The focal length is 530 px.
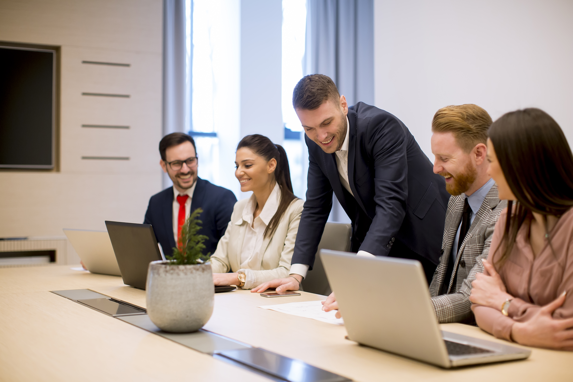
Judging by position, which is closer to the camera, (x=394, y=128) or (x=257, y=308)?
(x=257, y=308)

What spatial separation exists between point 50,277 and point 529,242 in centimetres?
187

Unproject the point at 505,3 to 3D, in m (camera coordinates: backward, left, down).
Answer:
(-2.93, -1.22, -1.04)

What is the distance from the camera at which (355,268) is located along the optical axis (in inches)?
38.5

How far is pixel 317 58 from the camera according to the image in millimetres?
5031

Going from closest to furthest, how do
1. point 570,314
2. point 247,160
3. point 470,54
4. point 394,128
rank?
point 570,314
point 394,128
point 247,160
point 470,54

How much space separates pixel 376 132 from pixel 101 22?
9.34 feet

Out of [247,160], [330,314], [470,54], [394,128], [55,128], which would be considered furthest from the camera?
[55,128]

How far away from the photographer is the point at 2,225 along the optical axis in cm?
376

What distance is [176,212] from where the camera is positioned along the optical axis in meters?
3.04

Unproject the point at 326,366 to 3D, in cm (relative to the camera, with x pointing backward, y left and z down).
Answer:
(-94, -7, 31)

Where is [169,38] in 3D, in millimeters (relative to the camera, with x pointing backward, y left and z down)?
(-4355, 962, -1252)

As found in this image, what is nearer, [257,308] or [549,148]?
[549,148]

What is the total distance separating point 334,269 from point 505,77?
2301 mm

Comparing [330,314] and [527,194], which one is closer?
[527,194]

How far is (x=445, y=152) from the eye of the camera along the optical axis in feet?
5.87

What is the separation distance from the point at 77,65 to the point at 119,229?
2.51 m

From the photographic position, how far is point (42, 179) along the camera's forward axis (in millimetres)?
3842

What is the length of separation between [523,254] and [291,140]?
396 cm

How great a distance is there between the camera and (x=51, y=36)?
388 centimetres

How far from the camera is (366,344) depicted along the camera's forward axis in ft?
3.51

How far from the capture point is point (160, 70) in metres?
4.16

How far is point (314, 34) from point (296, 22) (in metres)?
0.24
